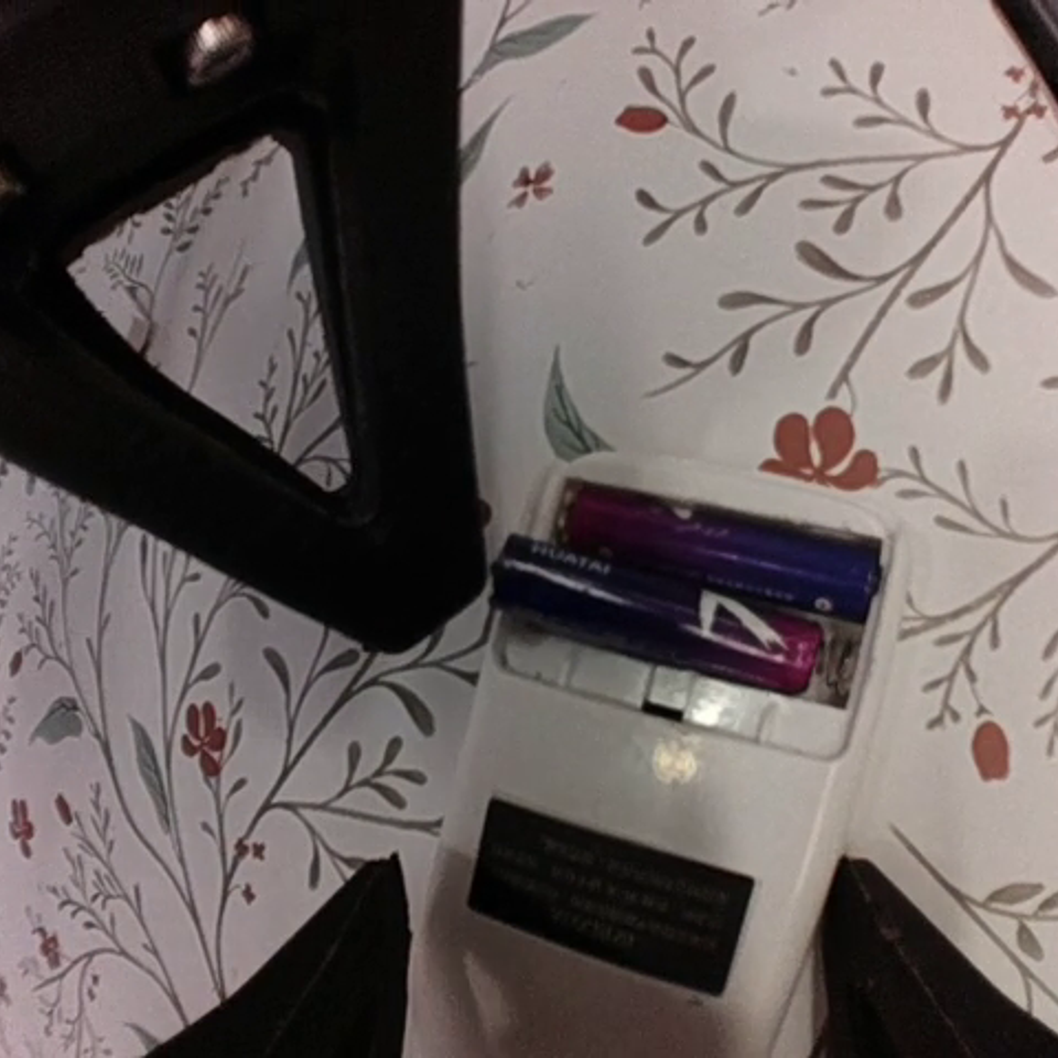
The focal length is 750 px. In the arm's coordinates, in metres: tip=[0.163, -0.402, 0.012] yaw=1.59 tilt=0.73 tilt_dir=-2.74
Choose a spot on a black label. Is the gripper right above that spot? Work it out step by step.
Black label: at (653, 913)
Going straight down, the gripper lands at: (617, 899)
Offset right in the picture ≈ 0.007 m
Offset up in the picture ≈ 0.001 m
Picture right, in the arm's axes = (cos(yaw), sin(yaw)) = (cos(1.59), sin(1.59)) = (-0.019, 1.000)
Picture up, in the arm's axes = (-sin(yaw), cos(yaw)) = (-1.000, -0.019)
Move = offset right × picture right + offset up × picture up = 0.007 × (-0.019, 1.000) + 0.001 × (-1.000, -0.019) = (-0.001, 0.007) m
Target = tip + move = (0.163, -0.402) + (-0.001, 0.007) = (0.162, -0.395) m
Length of the move = √((-0.001)² + 0.007²) = 0.007 m
Lined up (within 0.02 m)? 0.007 < 0.02, so yes
